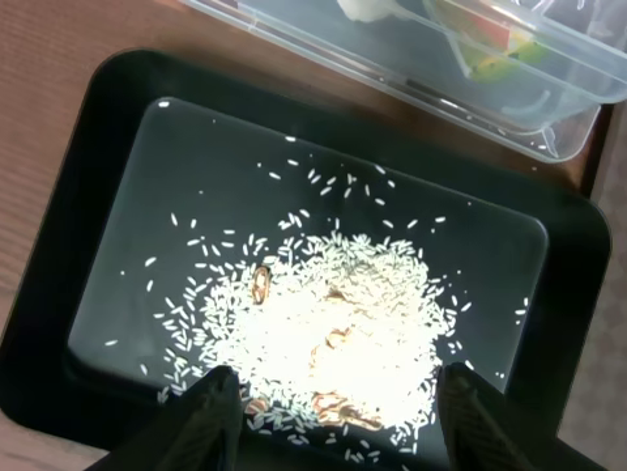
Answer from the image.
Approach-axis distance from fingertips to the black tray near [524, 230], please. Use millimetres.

I'd say 158mm.

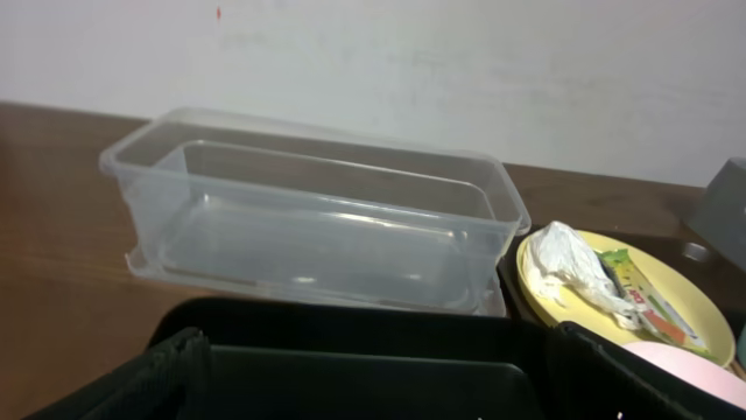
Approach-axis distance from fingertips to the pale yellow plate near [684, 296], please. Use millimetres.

I'd say 222mm.

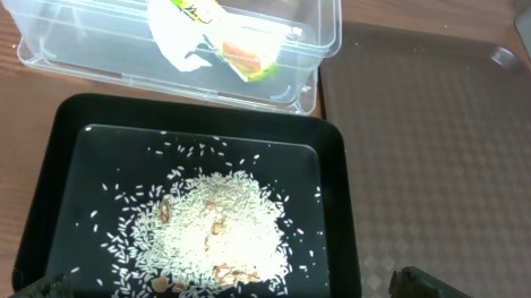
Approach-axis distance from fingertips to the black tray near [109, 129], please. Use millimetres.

I'd say 272mm.

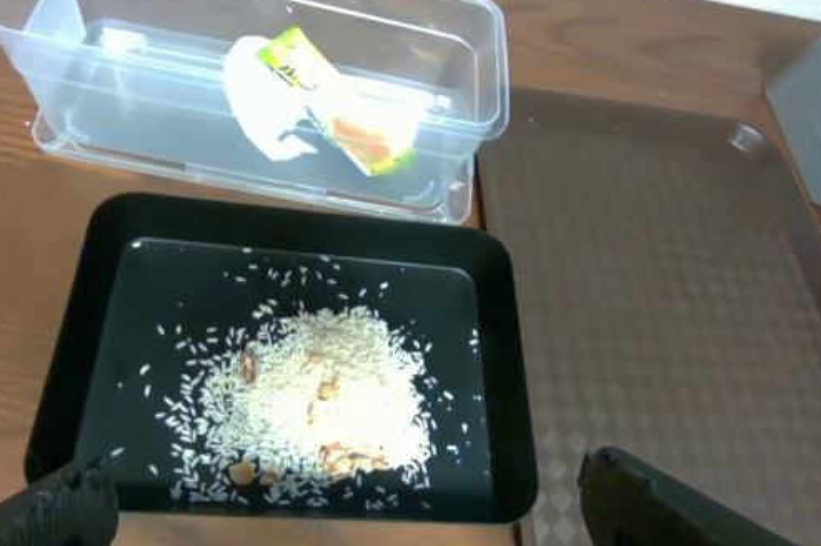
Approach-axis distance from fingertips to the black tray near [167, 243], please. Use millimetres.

I'd say 274mm.

